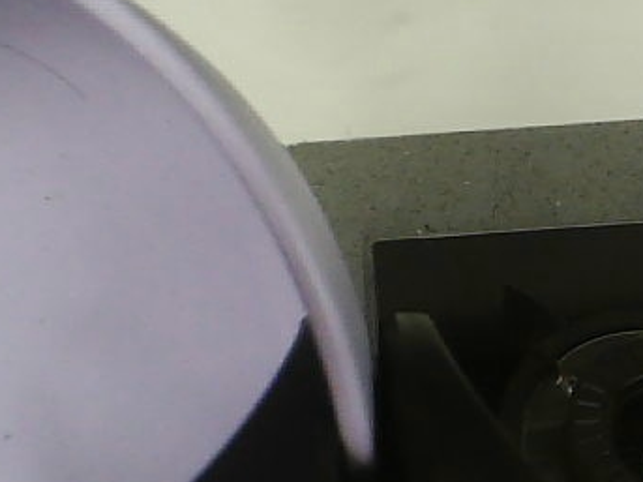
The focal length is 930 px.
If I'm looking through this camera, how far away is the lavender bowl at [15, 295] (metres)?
Roughly 0.151 m.
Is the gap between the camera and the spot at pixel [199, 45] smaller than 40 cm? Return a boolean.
false
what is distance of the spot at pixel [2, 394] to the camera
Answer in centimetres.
About 15.4 cm from the camera.
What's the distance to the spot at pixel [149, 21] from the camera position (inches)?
3.8 in from the camera.
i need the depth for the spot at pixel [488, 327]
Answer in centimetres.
It's roughly 53.3 cm from the lens.
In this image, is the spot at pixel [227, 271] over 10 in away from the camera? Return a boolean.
false
